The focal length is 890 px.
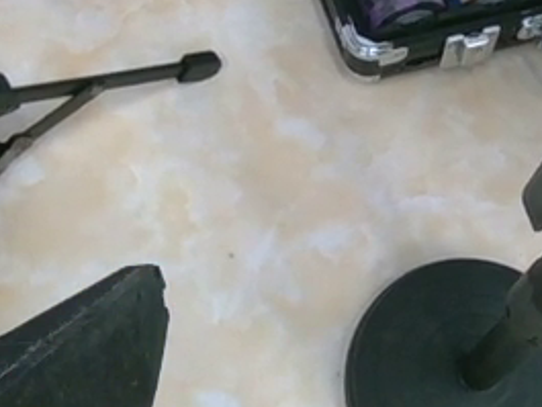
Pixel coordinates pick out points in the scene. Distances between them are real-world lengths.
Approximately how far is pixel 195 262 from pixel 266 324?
0.043 metres

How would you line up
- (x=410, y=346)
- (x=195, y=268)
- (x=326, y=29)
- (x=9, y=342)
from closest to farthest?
(x=9, y=342)
(x=410, y=346)
(x=195, y=268)
(x=326, y=29)

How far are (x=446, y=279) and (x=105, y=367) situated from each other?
0.286m

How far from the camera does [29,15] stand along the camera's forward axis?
0.460m

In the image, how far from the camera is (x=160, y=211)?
0.419 metres

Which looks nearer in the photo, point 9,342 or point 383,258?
point 9,342

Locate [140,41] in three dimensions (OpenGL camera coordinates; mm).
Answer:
(-64, 81, -455)

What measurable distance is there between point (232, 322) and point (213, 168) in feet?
0.247

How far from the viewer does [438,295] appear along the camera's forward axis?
39.0 centimetres

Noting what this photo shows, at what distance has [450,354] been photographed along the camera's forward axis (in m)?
0.377

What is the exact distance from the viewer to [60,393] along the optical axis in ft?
0.366

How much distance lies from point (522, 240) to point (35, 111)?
0.790 ft

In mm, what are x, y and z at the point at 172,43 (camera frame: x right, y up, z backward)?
(-48, 80, -454)

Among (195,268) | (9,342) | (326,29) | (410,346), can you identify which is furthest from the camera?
(326,29)

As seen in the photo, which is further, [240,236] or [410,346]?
[240,236]

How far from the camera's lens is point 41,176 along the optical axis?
42.6cm

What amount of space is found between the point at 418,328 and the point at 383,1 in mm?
154

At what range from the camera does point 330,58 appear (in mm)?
452

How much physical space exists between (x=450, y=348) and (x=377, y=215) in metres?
0.075

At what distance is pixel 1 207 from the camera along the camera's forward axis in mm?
420

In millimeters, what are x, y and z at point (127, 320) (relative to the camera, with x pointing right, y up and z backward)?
(-21, -17, -137)

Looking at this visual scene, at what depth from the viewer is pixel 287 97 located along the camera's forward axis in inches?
17.41
